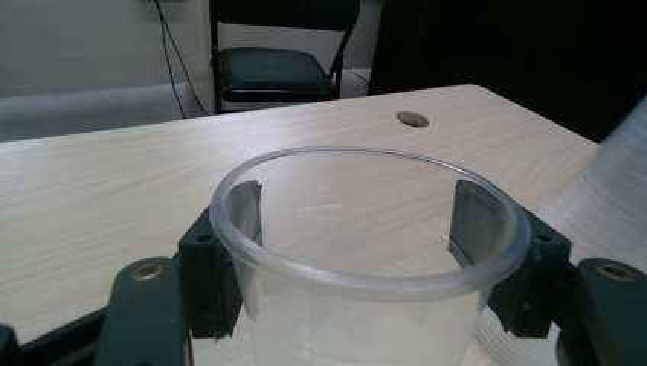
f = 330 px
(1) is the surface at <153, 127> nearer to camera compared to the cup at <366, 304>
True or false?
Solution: false
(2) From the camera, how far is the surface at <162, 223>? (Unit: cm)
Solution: 26.9 cm
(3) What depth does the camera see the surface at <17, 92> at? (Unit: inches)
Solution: 43.9 in
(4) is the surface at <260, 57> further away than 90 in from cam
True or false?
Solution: false
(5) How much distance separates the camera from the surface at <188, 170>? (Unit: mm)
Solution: 326 mm
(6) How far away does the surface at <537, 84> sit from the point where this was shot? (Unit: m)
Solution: 1.072 m
